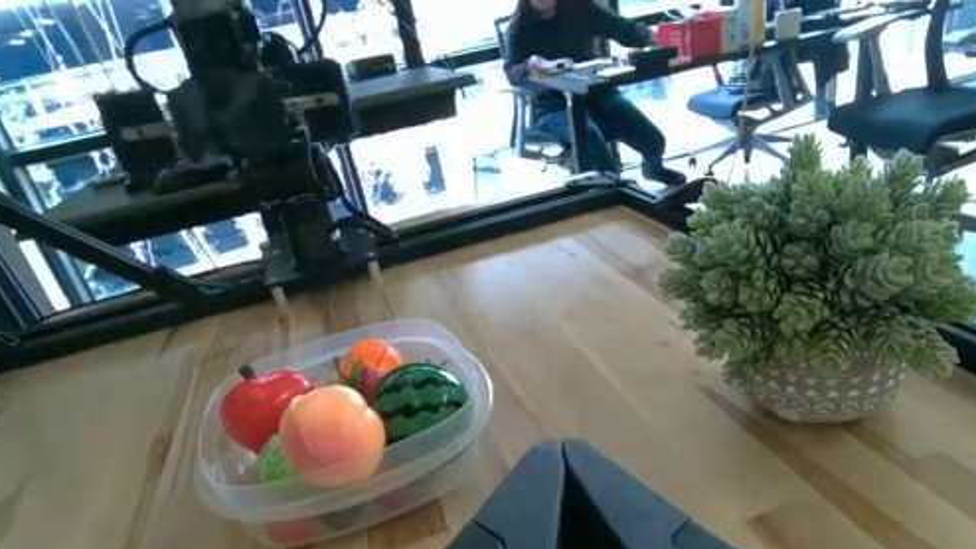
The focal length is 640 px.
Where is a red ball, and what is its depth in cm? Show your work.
Location: (261, 403)
Edge pixels: (230, 435), (284, 369)
Apparent span = √((284 − 230)² + (435 − 369)²) = 85 px
Physical span ≈ 5.3 cm
Depth = focal length × physical span / apparent span = 640 × 5.3 / 85 = 39.9 cm
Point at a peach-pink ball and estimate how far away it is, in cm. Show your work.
Location: (338, 433)
Edge pixels: (287, 461), (376, 413)
Apparent span = √((376 − 287)² + (461 − 413)²) = 101 px
Physical span ≈ 5.1 cm
Depth = focal length × physical span / apparent span = 640 × 5.1 / 101 = 32.3 cm
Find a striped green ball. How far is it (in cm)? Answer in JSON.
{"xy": [419, 397], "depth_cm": 36.3}
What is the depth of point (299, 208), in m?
0.693
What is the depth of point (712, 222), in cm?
34.8
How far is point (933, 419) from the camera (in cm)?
34.9
